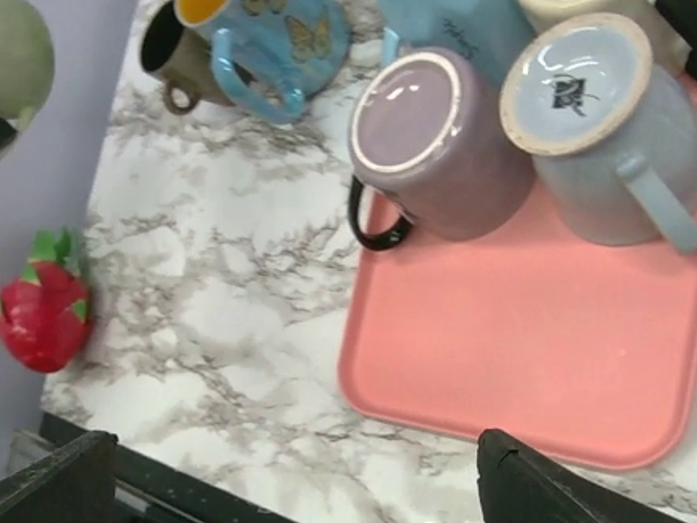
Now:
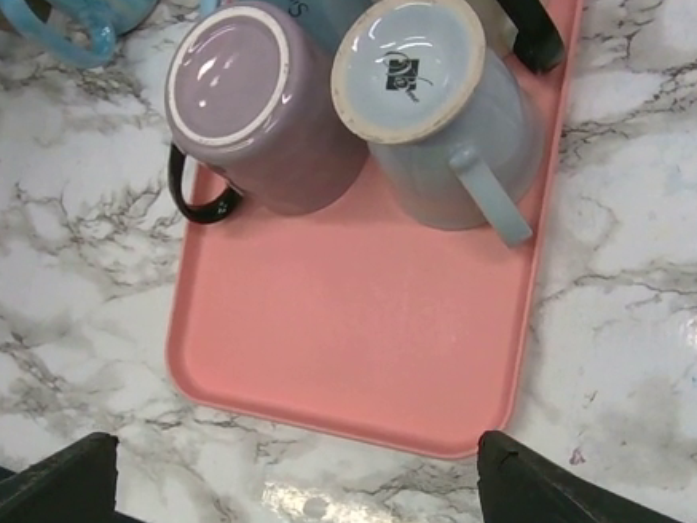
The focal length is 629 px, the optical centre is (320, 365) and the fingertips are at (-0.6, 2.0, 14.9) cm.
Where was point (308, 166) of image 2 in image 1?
[476, 190]
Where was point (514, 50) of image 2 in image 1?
[686, 68]
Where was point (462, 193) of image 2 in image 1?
[630, 201]
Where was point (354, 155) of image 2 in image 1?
[521, 180]
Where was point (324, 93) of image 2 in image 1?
[493, 121]
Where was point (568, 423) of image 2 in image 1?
out of view
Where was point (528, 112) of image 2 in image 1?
out of view
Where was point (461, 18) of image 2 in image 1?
[627, 35]
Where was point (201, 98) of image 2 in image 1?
[380, 133]
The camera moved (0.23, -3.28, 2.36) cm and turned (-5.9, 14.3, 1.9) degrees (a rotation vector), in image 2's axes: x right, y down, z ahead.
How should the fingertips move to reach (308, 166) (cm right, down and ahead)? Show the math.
Match in image 1: (476, 190)
Lens distortion: small
Without the rotation = (476, 190) rotated by (5.9, -14.3, -1.9) degrees = (311, 121)
Disparity in y = 121 - 166 = -45 px
Pixels from centre = 121 - 365 = -244 px
Depth = (focal length * move down - pixels from centre * move ahead) / disparity = (629 * (-3.28) - (-244) * 2.36) / (-45) = (-2063.12 - (-575.84)) / (-45) = -1487.28 / (-45) = 33.1 cm
Right of the camera = (x - centre x) * depth / focal length = (308 - 320) * 33.1 / 629 = -0.6 cm
Down from the camera = (y - centre y) * depth / focal length = (166 - 365) * 33.1 / 629 = -10.5 cm
Offset = (right, down, depth) - fingertips = (-0.6, -10.5, 33.1) - (-0.6, 2.0, 14.9) = (0.0, -12.5, 18.2) cm
Between the fingers? no
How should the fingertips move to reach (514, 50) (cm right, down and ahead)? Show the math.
Match in image 1: (686, 68)
Lens distortion: small
Without the rotation = (686, 68) rotated by (5.9, -14.3, -1.9) degrees = (502, 12)
Disparity in y = 12 - 50 = -38 px
Pixels from centre = 12 - 365 = -353 px
Depth = (focal length * move down - pixels from centre * move ahead) / disparity = (629 * (-3.28) - (-353) * 2.36) / (-38) = (-2063.12 - (-833.08)) / (-38) = -1230.04 / (-38) = 32.4 cm
Right of the camera: about 10.1 cm
Down from the camera: about -16.4 cm
Offset = (right, down, depth) - fingertips = (10.1, -16.4, 32.4) - (-0.6, 2.0, 14.9) = (10.7, -18.4, 17.5) cm
Between the fingers? no
